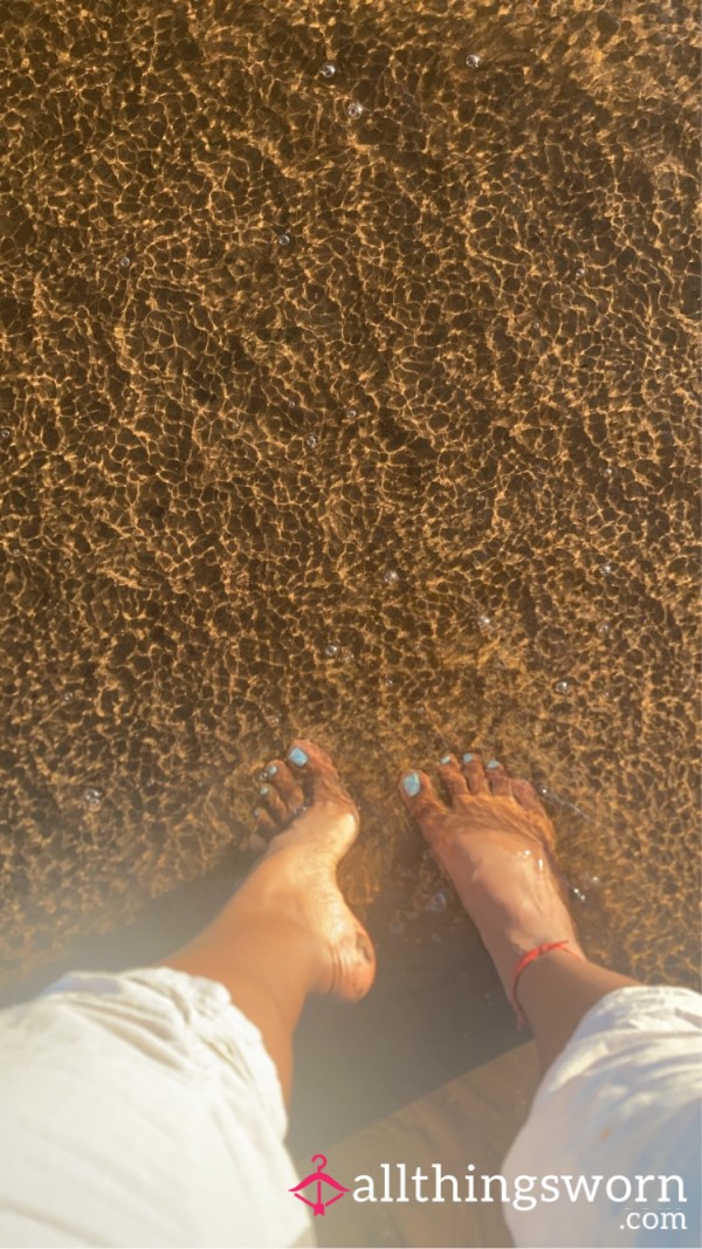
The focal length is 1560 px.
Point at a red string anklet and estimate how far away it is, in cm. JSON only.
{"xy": [524, 963], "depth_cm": 107.7}
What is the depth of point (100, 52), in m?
1.063
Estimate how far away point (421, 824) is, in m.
1.117
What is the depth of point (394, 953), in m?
1.102
